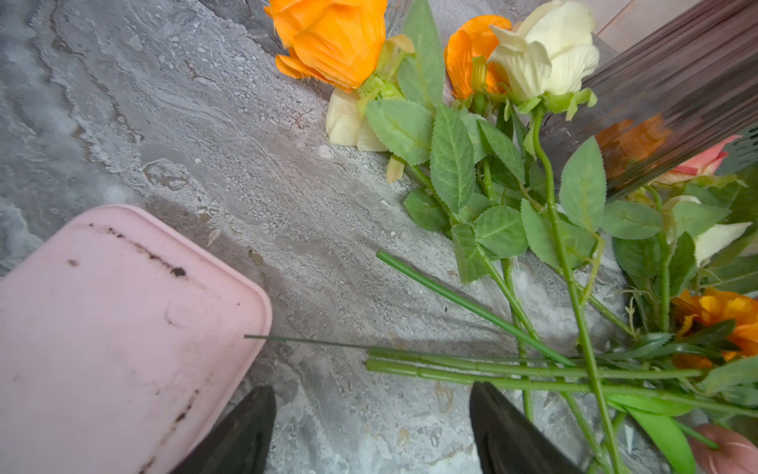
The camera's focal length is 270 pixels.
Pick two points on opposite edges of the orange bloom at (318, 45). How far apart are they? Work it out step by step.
Real size: about 4.8 cm
Endpoints: (284, 45), (381, 45)
Size in pixels = 381 - 284 = 97 px
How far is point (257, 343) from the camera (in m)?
0.113
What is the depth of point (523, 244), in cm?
17.5
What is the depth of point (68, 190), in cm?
12.8
